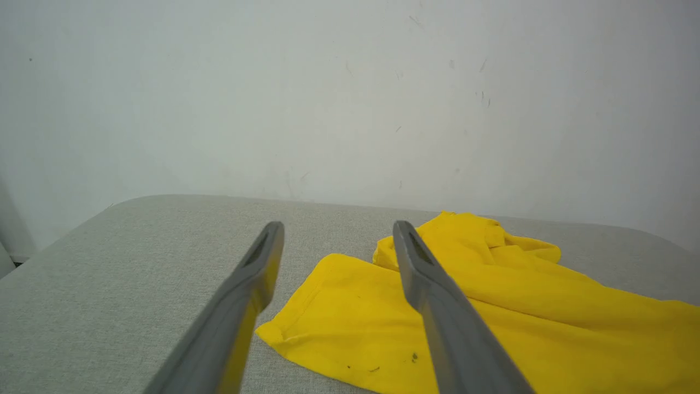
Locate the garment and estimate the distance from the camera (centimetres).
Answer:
<350, 329>, 23 centimeters
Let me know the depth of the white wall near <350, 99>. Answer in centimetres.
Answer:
approx. 54 centimeters
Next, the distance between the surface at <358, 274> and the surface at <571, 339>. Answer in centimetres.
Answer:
approx. 20 centimeters
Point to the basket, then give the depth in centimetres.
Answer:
no basket in this image
